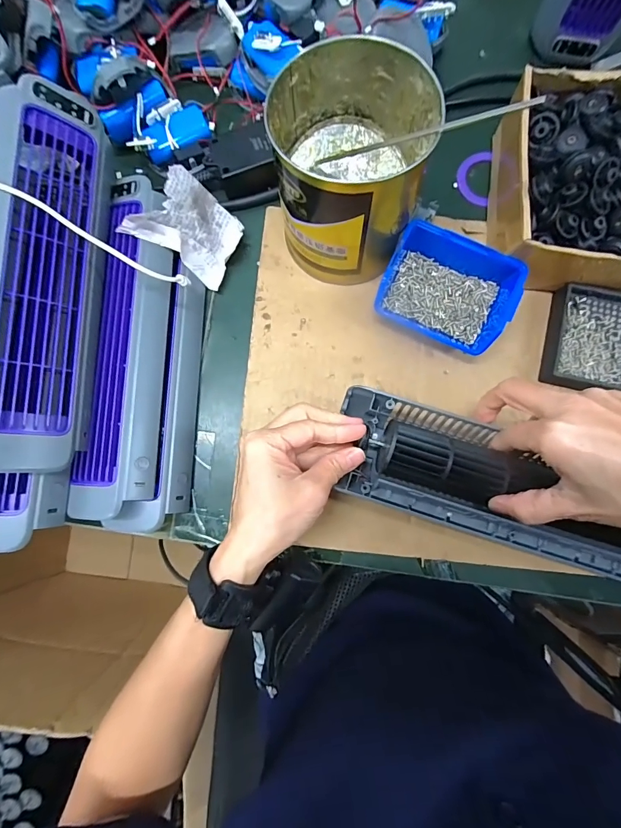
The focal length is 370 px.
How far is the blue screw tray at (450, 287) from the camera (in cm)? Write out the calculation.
Opposite edges: (388, 263), (513, 317)
Real span: about 12.3 cm
Span in the image = sqrt((513 - 388)^2 + (317 - 263)^2) = 136 px
Depth = focal length * real span / span in the image = 370 * 12.3 / 136 = 33.5 cm
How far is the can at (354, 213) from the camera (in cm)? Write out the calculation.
Opposite edges: (358, 34), (357, 284)
Real span: about 21.2 cm
Span in the image = sqrt((358 - 357)^2 + (284 - 34)^2) = 250 px
Depth = focal length * real span / span in the image = 370 * 21.2 / 250 = 31.4 cm
